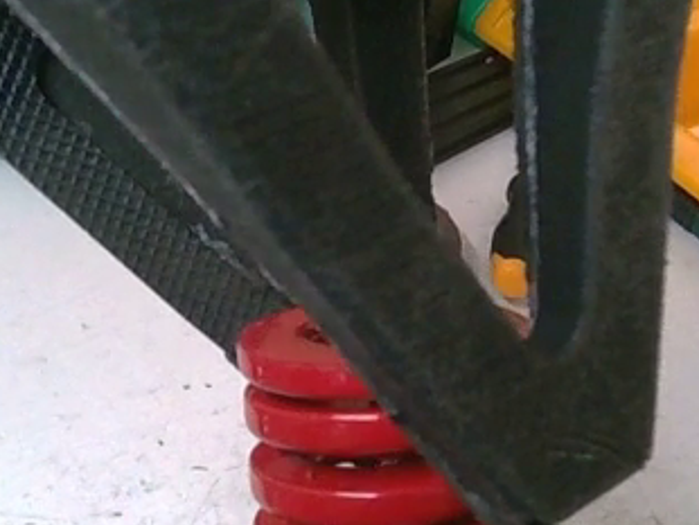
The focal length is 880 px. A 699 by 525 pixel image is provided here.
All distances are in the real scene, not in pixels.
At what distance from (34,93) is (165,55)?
47 millimetres

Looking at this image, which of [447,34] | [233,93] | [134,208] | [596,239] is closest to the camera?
[233,93]

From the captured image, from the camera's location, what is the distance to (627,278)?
75 mm

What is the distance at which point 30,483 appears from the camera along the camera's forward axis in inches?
13.70

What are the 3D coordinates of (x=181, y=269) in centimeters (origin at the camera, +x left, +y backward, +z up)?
(1.9, -10.0, -0.1)

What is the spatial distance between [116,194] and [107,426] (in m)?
0.297

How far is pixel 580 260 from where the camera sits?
0.074 metres

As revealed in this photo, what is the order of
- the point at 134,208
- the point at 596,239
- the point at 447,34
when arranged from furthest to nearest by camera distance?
the point at 447,34 → the point at 134,208 → the point at 596,239

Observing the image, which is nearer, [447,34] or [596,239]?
[596,239]

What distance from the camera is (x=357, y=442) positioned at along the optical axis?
0.271 ft

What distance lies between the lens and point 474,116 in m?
0.560

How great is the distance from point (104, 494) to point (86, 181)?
0.281 meters

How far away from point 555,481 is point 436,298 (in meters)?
0.022

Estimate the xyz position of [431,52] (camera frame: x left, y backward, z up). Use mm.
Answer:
(-57, -603, 143)

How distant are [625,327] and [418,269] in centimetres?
2.4

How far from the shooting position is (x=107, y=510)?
34.3 cm

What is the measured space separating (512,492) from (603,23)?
3.8cm

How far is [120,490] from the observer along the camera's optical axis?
349 millimetres

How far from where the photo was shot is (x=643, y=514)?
368mm

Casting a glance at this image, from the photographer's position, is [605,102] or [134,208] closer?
[605,102]

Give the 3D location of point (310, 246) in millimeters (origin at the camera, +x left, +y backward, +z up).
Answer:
(3, -57, 1)

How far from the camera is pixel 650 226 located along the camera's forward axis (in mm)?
74

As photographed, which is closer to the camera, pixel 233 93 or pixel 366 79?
pixel 233 93
